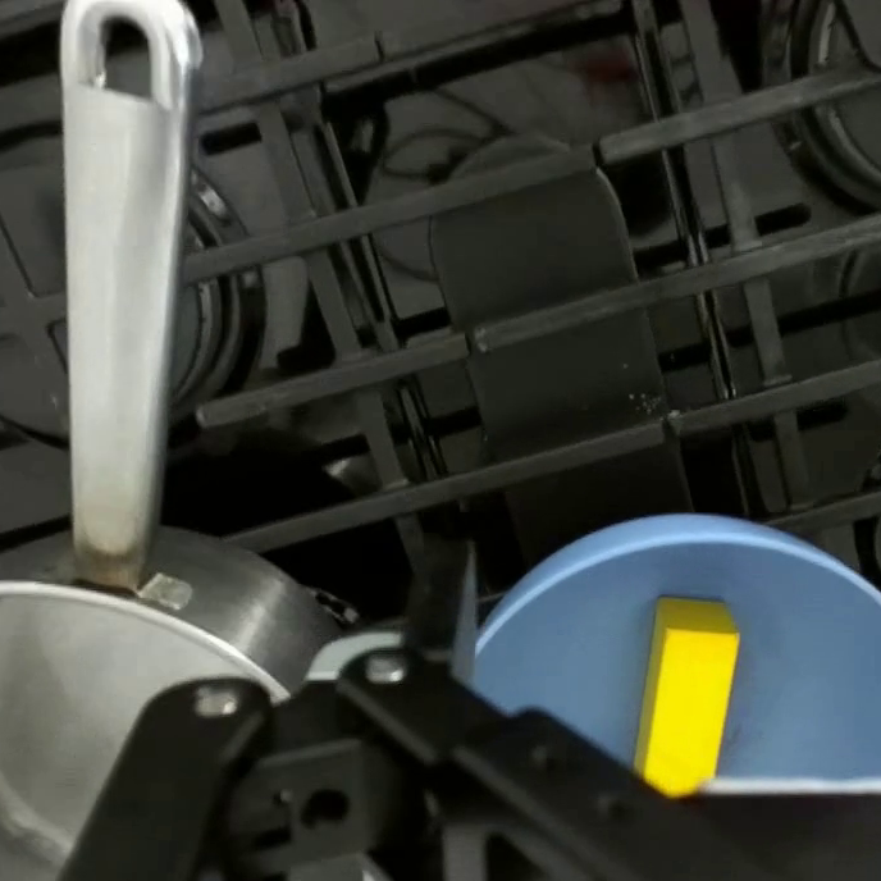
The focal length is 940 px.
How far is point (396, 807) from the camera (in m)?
0.116
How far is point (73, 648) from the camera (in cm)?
35.5
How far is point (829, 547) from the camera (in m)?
0.376
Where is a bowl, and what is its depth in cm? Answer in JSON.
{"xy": [827, 665], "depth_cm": 34.6}
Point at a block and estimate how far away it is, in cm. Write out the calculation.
Position in the image: (690, 693)
Edges: (645, 691), (727, 704)
Span in pixels = √((727 - 645)² + (704 - 691)²) = 83 px
Physical span ≈ 3.0 cm
Depth = focal length × physical span / span in pixels = 940 × 3.0 / 83 = 34.0 cm
